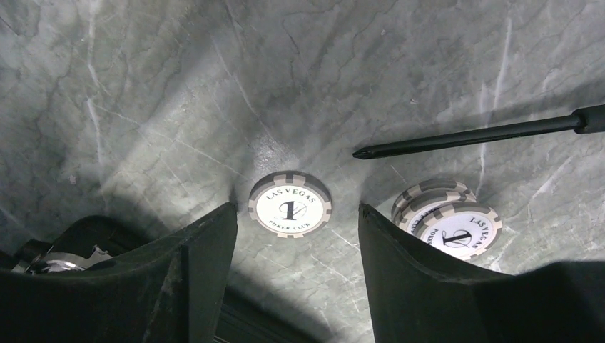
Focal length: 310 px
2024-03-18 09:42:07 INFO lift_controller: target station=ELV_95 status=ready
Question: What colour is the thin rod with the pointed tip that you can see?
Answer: Black

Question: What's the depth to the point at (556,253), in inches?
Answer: Roughly 6.8 inches.

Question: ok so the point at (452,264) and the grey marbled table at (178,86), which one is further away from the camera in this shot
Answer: The grey marbled table at (178,86).

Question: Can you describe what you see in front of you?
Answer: I see a marbled surface with a Las Vegas poker chip lying between my gripper fingers and a small pile of similar chips to the right. A thin rod with a pointed tip, like a screwdriver, lies above the pile, and part of a dark object with a shiny round piece is at the lower left.

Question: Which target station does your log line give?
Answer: ELV_95

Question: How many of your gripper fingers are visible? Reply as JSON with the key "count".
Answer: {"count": 2}

